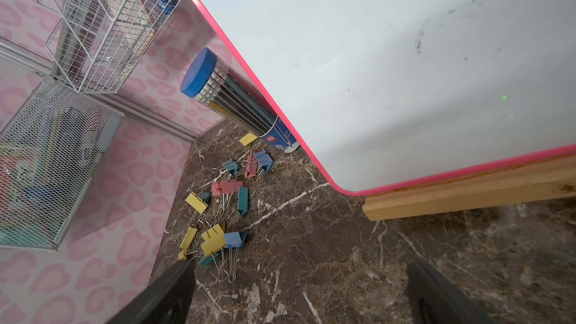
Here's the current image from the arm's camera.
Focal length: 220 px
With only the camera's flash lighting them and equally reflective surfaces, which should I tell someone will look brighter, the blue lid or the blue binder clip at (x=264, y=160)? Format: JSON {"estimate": "the blue lid"}
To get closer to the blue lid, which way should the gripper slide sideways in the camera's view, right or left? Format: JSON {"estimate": "left"}
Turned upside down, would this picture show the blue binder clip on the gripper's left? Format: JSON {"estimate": "no"}
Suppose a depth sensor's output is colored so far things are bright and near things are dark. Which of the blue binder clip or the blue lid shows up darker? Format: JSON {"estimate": "the blue lid"}
